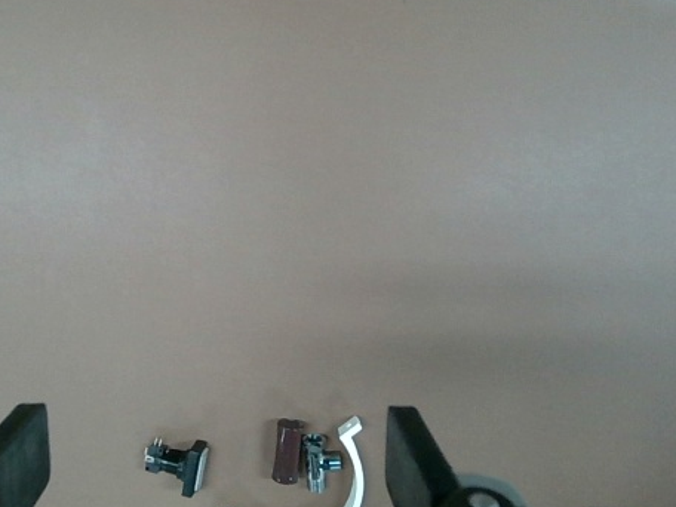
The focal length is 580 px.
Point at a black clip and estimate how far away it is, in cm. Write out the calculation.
Location: (178, 460)
Edge pixels: (143, 467), (204, 469)
Apparent size = √((204 - 143)² + (469 - 467)²) = 61 px
True size ≈ 6.6 cm
Depth = focal length · true size / apparent size = 580 · 6.6 / 61 = 62.8 cm
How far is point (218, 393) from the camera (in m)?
0.629
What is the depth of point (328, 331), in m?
0.628
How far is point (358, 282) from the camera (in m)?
0.628
